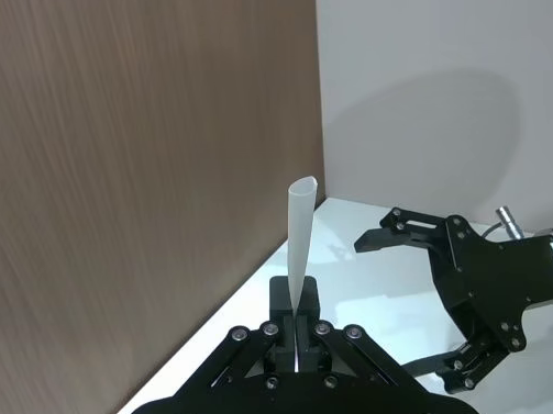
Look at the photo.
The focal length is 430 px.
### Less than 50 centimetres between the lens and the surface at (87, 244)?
Yes

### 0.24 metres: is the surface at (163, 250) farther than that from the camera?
Yes

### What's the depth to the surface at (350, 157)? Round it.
78 centimetres

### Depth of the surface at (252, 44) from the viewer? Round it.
55 centimetres

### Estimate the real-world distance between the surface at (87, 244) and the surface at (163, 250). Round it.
10 centimetres

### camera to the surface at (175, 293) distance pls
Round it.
52 centimetres

